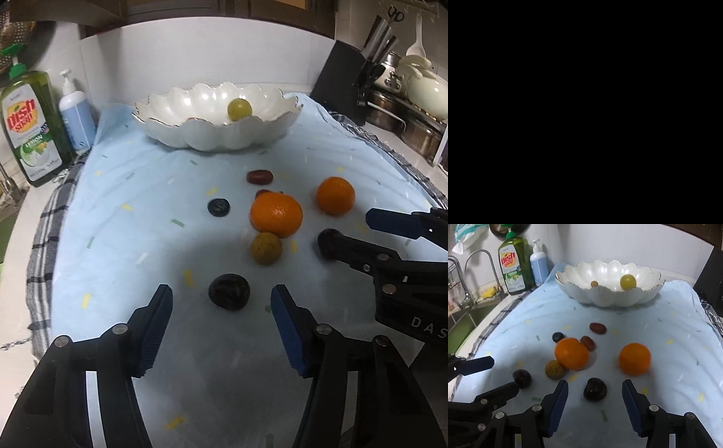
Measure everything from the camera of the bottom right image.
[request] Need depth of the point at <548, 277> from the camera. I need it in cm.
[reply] It's about 45.0 cm away.
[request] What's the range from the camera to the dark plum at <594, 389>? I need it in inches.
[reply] About 5.5 in from the camera.
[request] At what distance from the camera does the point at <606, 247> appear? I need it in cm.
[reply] Its depth is about 39.9 cm.
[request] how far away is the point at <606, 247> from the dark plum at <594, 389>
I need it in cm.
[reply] About 46.4 cm.
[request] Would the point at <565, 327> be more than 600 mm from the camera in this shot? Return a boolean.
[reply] false
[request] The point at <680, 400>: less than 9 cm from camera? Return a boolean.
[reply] false
